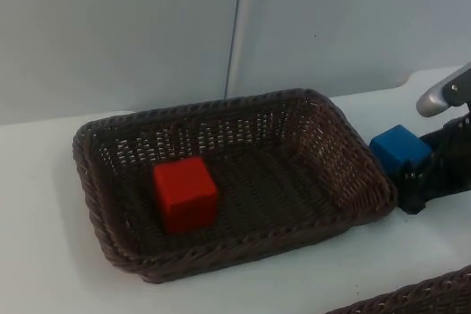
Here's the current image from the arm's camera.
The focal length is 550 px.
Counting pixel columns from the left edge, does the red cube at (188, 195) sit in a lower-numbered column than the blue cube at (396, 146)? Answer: yes
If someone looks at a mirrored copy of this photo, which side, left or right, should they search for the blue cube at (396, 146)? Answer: left
